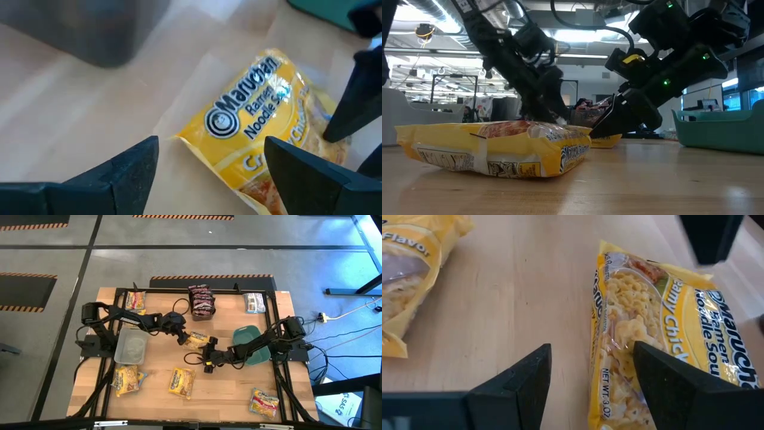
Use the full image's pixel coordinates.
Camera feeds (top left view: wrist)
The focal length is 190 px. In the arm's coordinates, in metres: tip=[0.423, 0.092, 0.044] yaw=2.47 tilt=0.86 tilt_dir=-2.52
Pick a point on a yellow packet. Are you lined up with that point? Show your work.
Yellow packet: at (262, 125)
Spot straight below the gripper: (199, 151)
Error right in the image: about 0.045 m
Error up in the image: about 0.020 m
Image right, in the arm's axes = (cos(yaw), sin(yaw)) = (cos(2.47), sin(2.47)) = (-0.783, 0.622)
Image up, in the arm's axes = (-sin(yaw), cos(yaw)) = (-0.622, -0.783)
Move = error right * image right + error up * image up = 0.045 * (-0.783, 0.622) + 0.020 * (-0.622, -0.783) = (-0.048, 0.012) m
Goal = tip + move = (0.423, 0.092) + (-0.048, 0.012) = (0.375, 0.104) m
Length of the move = sqrt((-0.048)^2 + 0.012^2) = 0.049 m
Lined up (within 0.02 m)? 0.049 >= 0.02, so no
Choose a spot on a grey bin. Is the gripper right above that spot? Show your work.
Grey bin: at (89, 27)
Spot straight below the gripper: (199, 151)
Error right in the image: about -0.078 m
Error up in the image: about 0.068 m
Image right, in the arm's axes = (cos(yaw), sin(yaw)) = (cos(2.47), sin(2.47)) = (-0.783, 0.622)
Image up, in the arm's axes = (-sin(yaw), cos(yaw)) = (-0.622, -0.783)
Move = error right * image right + error up * image up = -0.078 * (-0.783, 0.622) + 0.068 * (-0.622, -0.783) = (0.019, -0.102) m
Goal = tip + move = (0.423, 0.092) + (0.019, -0.102) = (0.442, -0.010) m
Length of the move = sqrt(0.019^2 + (-0.102)^2) = 0.104 m
Lined up (within 0.02 m)? 0.104 >= 0.02, so no
